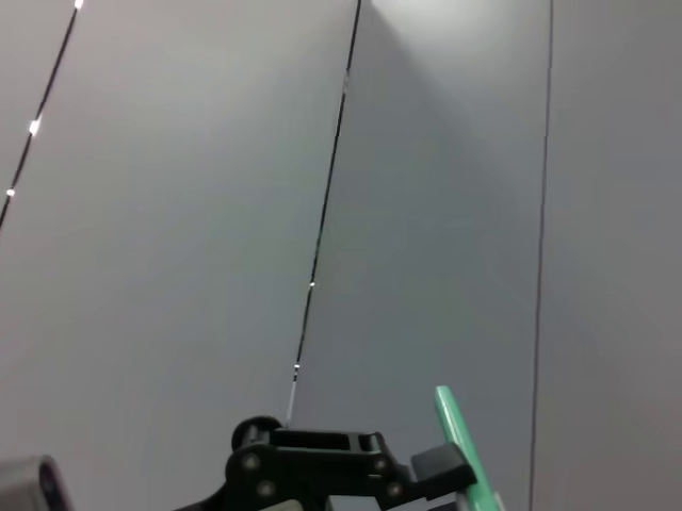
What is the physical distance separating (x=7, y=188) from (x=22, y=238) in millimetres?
59

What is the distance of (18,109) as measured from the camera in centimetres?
75.7

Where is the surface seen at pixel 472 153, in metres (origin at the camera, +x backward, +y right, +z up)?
(-0.759, 0.146, 0.121)

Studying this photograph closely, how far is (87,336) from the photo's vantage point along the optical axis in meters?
0.751

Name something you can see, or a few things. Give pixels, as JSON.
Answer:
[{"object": "art knife", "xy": [464, 448]}]

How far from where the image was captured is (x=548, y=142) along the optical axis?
667 mm

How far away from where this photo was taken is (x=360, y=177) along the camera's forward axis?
0.948 metres

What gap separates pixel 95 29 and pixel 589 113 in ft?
1.987

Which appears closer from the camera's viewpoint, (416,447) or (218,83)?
(416,447)

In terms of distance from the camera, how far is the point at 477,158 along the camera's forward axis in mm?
749

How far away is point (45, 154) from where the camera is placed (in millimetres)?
767

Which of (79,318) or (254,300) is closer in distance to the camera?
(79,318)

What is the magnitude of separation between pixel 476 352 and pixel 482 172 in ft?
0.692

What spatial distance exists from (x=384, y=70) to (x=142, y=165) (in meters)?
0.392

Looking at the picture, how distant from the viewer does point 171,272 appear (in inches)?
32.62

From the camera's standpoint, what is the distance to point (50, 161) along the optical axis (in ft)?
2.524

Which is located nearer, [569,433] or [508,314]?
[569,433]

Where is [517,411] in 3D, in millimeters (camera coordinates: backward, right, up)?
(-590, 154, -140)
